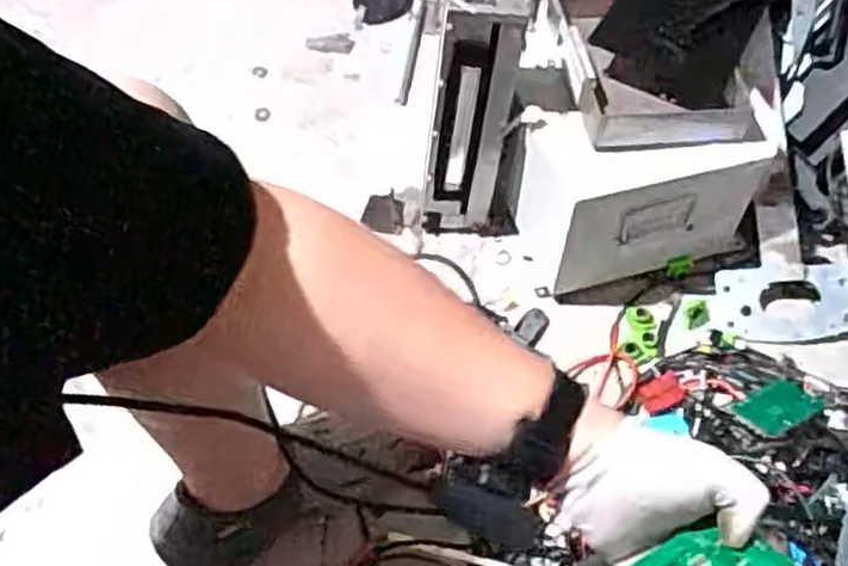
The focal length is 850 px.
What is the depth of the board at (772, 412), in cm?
99.0
